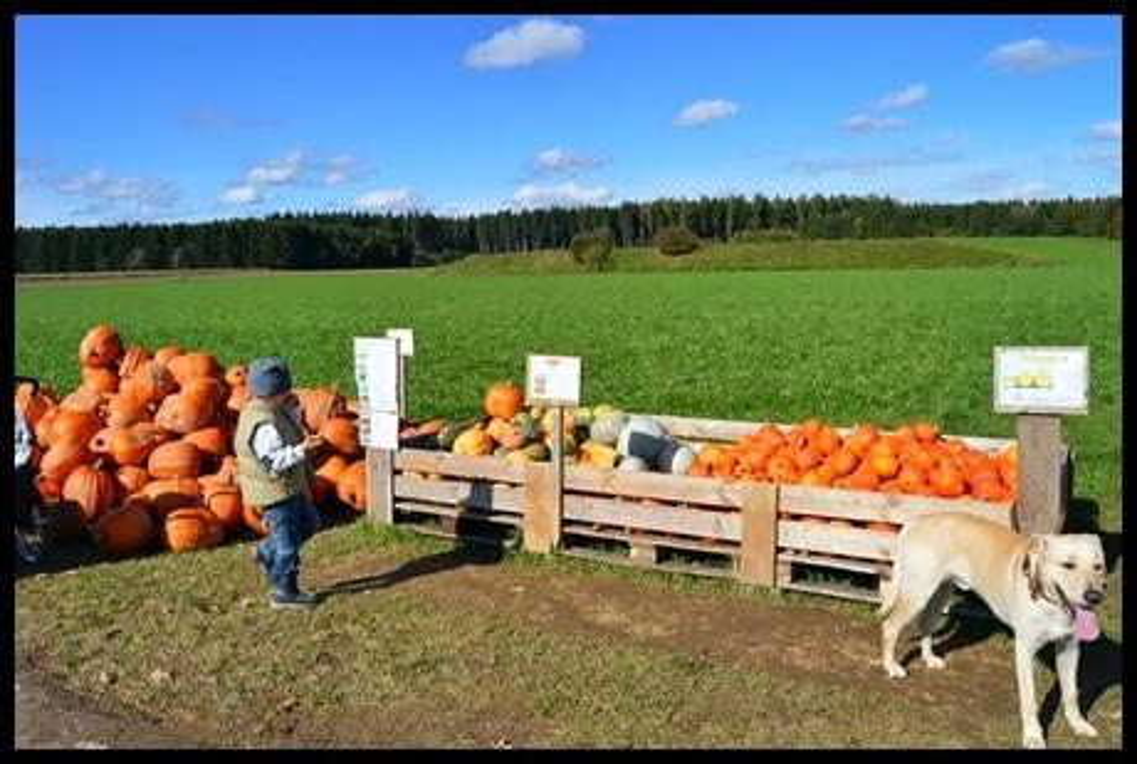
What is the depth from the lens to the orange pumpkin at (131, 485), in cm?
918.8
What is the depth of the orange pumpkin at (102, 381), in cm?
1118.0
